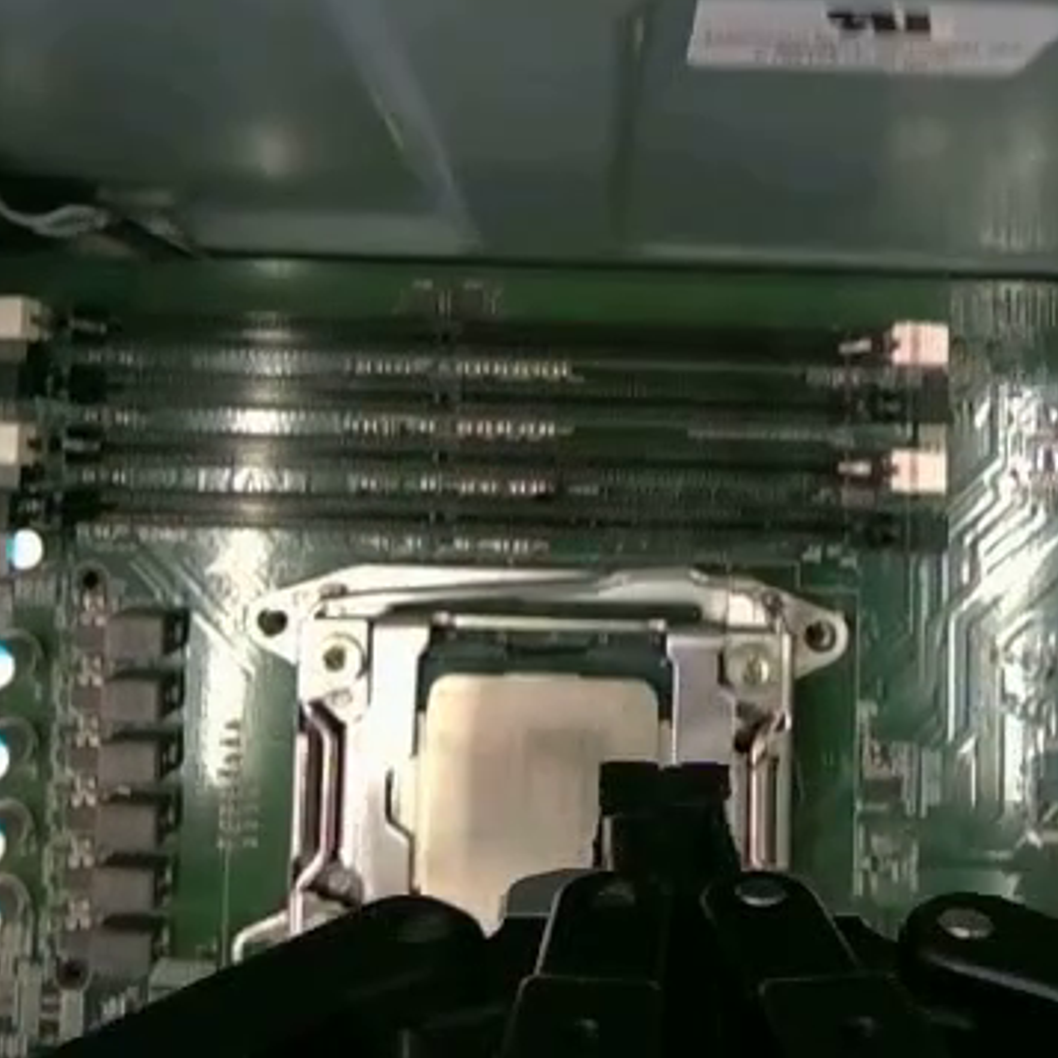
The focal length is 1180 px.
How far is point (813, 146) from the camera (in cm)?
13.3
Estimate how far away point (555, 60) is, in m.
0.11
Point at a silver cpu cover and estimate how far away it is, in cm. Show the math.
Position in the image: (469, 697)
Edge pixels: (296, 750), (788, 742)
Size in pixels = sqrt((788 - 296)^2 + (750 - 742)^2) = 492 px
True size: about 8.2 cm
Distance from the camera = focal length * true size / size in pixels = 1180 * 8.2 / 492 = 19.7 cm
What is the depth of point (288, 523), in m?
0.20
